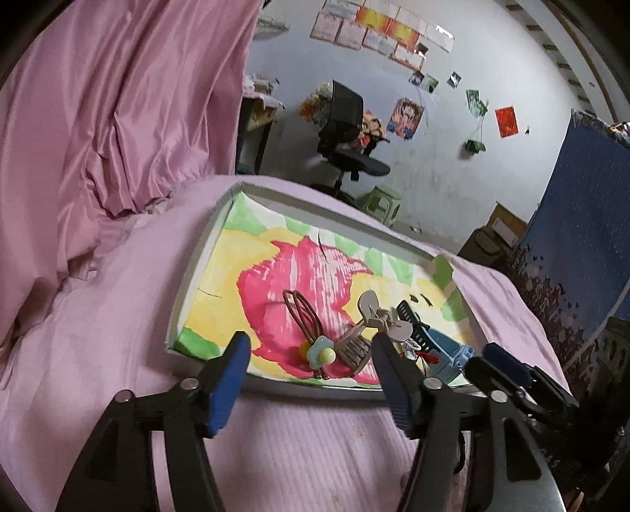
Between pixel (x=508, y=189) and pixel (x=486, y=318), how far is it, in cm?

272.8 cm.

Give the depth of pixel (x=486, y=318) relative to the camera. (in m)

0.358 m.

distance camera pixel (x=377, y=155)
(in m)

1.861 m.

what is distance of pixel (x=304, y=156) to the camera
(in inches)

73.0 in.

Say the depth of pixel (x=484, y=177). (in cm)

191.8 cm.

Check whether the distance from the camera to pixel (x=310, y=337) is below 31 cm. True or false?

True.

